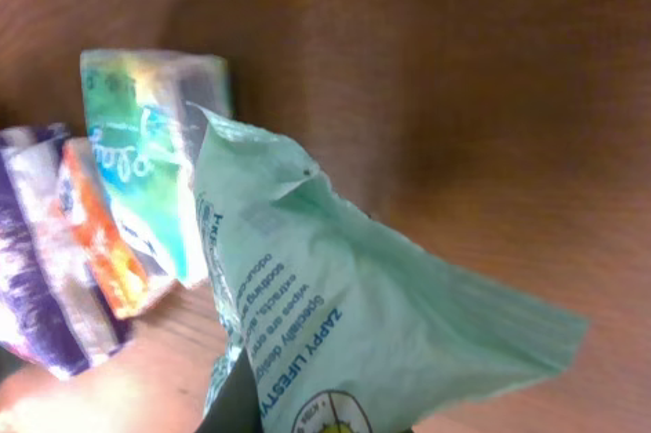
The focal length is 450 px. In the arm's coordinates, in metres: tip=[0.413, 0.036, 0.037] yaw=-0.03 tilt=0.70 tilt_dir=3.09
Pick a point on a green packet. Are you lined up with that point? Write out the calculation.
Green packet: at (382, 335)
Going straight down, the gripper lands at: (395, 282)
Gap right in the image ≈ 0.021 m (measured in the arm's xy plane; from this camera angle, the point appears left of the landing spot)
Gap up in the image ≈ 0.025 m (measured in the arm's xy plane; from this camera angle, the point appears below the landing spot)
Image right, in the arm's axes = (cos(yaw), sin(yaw)) = (cos(-0.03), sin(-0.03)) = (1.000, -0.030)
Image up, in the arm's axes = (-sin(yaw), cos(yaw)) = (0.030, 1.000)
Move = gap right · image right + gap up · image up = 0.021 · (1.000, -0.030) + 0.025 · (0.030, 1.000) = (0.022, 0.024) m
New position = tip + move = (0.413, 0.036) + (0.022, 0.024) = (0.435, 0.060) m
Distance to move = √(0.022² + 0.024²) = 0.033 m
Lined up (within 0.02 m)? 0.033 ≥ 0.02, so no
